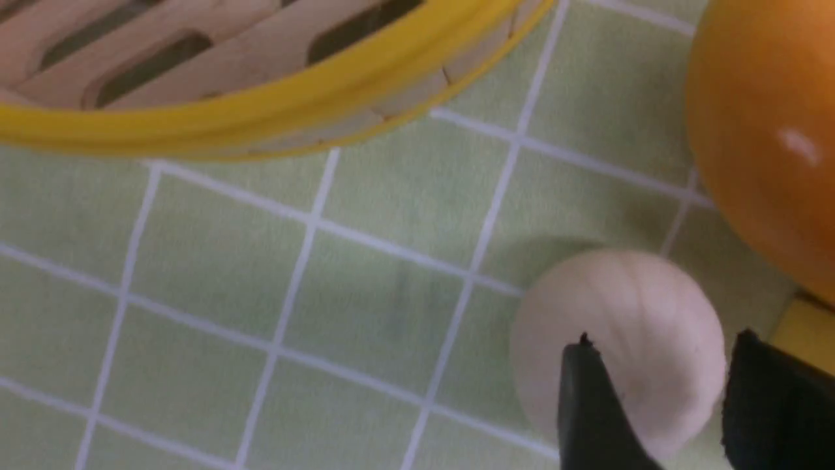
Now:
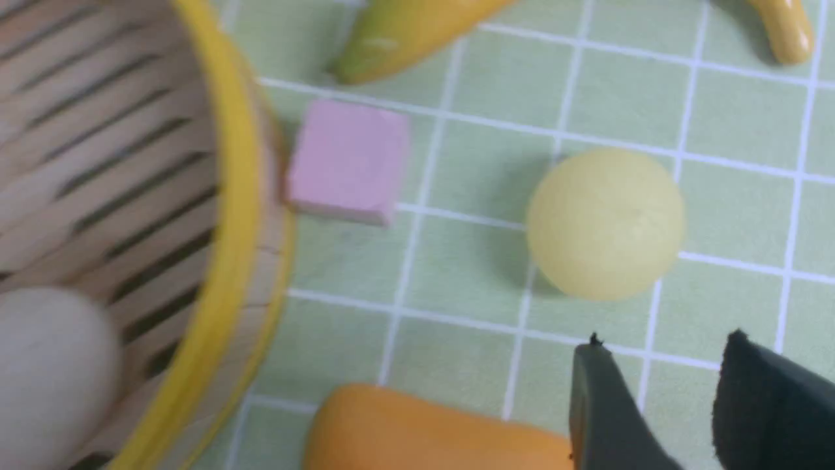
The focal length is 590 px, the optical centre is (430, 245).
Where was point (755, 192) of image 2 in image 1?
out of view
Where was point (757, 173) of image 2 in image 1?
out of view
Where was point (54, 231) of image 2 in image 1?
out of view
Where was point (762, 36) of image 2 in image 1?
out of view
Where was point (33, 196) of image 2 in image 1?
out of view
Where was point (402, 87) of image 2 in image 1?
out of view
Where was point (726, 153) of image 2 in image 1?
out of view
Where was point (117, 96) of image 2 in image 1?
out of view
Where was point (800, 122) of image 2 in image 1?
out of view
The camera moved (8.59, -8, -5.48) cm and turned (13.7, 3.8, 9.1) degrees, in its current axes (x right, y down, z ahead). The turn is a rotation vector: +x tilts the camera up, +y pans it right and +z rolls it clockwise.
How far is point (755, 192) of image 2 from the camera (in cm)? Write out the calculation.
Same point in image 1: out of view, so can't triangulate
Estimated depth ≈ 23.9 cm
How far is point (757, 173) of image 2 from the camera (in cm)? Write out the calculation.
Same point in image 1: out of view, so can't triangulate
Estimated depth ≈ 24.1 cm
